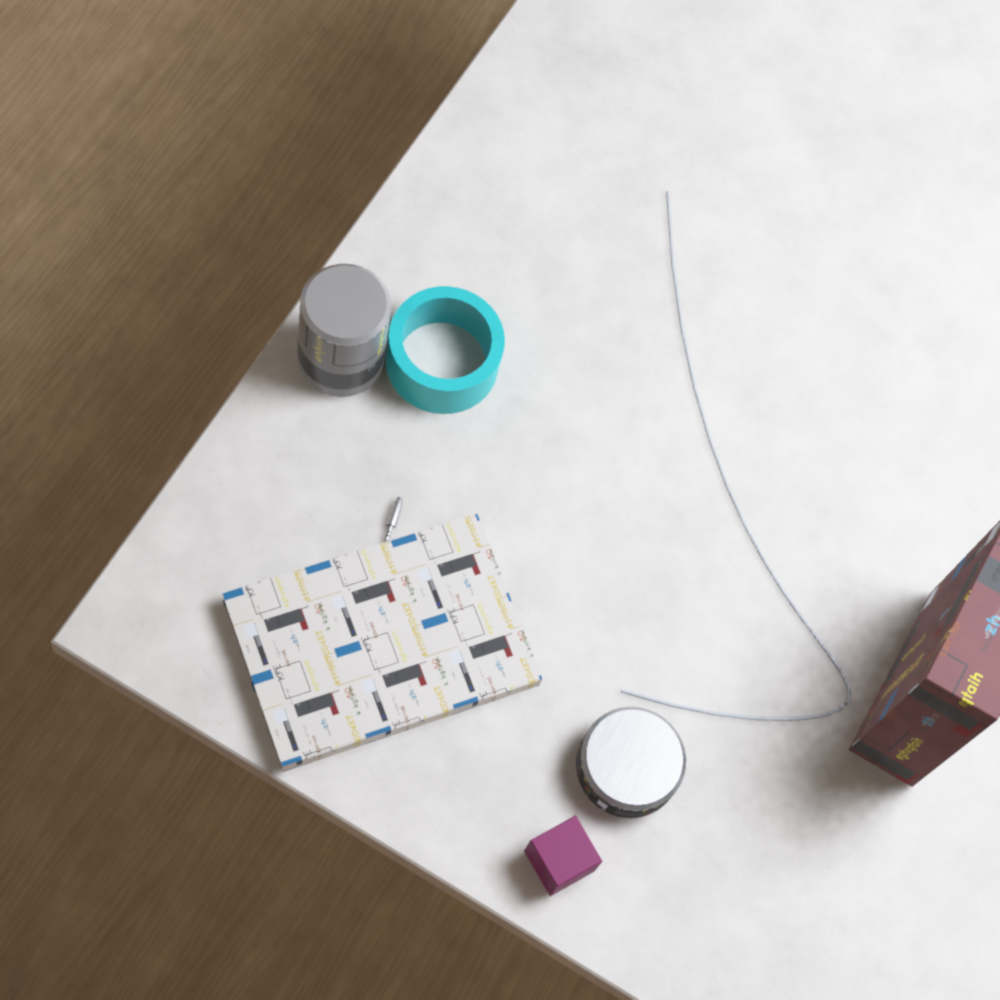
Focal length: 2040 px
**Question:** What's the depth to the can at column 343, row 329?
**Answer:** 5ft

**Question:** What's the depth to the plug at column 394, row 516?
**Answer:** 6ft

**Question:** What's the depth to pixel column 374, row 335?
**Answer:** 5ft

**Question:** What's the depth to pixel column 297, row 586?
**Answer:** 5ft

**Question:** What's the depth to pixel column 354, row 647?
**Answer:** 5ft

